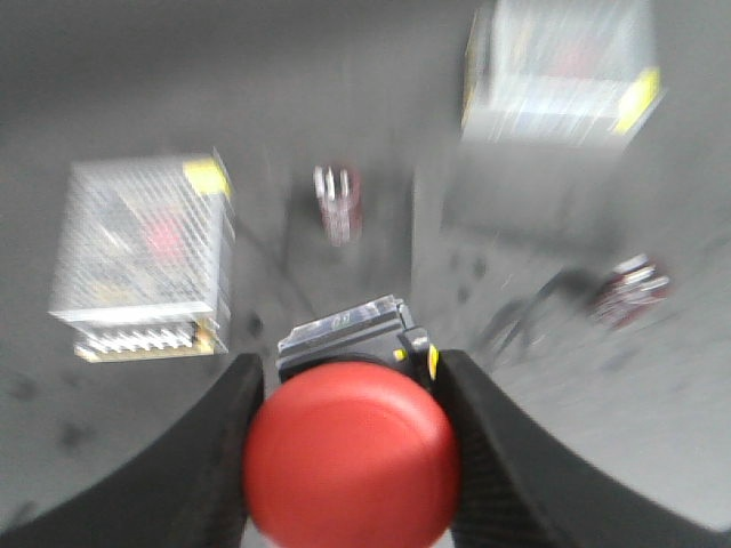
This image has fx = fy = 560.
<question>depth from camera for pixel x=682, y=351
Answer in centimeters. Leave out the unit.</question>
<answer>36.7</answer>
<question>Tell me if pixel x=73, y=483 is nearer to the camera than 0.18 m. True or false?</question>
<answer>false</answer>
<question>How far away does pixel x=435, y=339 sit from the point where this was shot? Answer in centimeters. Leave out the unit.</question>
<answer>38.1</answer>
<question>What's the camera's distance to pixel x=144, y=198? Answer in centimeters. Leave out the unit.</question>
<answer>40.6</answer>
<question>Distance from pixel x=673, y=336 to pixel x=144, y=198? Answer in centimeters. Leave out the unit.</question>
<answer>37.1</answer>
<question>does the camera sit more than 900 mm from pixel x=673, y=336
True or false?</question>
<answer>false</answer>
